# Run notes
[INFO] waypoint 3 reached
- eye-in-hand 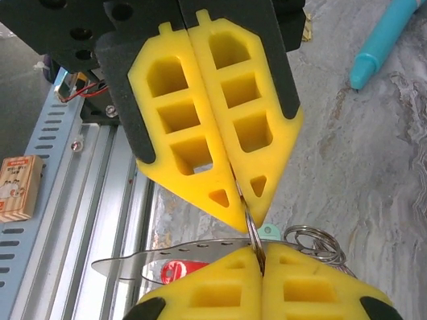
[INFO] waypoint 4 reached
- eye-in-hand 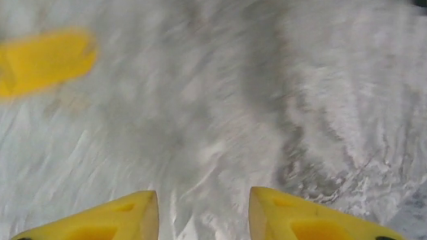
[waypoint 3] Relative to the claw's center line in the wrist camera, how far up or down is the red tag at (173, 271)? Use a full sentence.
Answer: From the hand camera's perspective, the red tag at (173, 271) is offset from the gripper centerline by 13.5 cm down.
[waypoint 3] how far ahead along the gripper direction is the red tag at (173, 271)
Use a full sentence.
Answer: The red tag at (173, 271) lies ahead of the gripper tips, along the gripper axis, by 12.1 cm.
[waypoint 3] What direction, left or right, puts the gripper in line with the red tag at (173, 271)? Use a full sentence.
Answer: Horizontally, the red tag at (173, 271) is offset from the gripper to the left.
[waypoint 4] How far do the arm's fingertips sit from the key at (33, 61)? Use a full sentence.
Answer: Measured at the fingertips, my distance to the key at (33, 61) is 9.3 cm.
